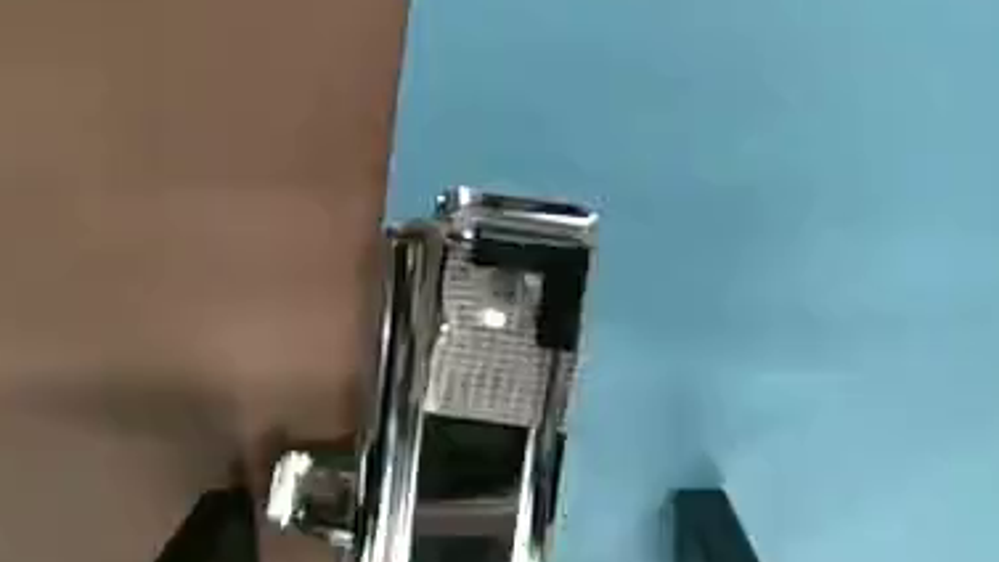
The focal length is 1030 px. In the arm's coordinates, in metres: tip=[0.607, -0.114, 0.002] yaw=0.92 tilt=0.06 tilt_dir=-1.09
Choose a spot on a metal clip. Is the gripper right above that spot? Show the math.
Metal clip: pixel (473, 393)
Where the gripper would land: (471, 517)
Offset right in the picture ~ 0.002 m
Offset up in the picture ~ 0.025 m
Picture right, in the arm's axes = (cos(yaw), sin(yaw)) = (cos(0.92), sin(0.92)) = (0.606, 0.796)
Picture up, in the arm's axes = (-sin(yaw), cos(yaw)) = (-0.796, 0.606)
Move = offset right * picture right + offset up * picture up = 0.002 * (0.606, 0.796) + 0.025 * (-0.796, 0.606) = (-0.019, 0.017) m
Target = tip + move = (0.607, -0.114) + (-0.019, 0.017) = (0.588, -0.097) m
Length of the move = sqrt((-0.019)**2 + 0.017**2) = 0.025 m
Lined up (within 0.02 m)? 0.025 >= 0.02, so no
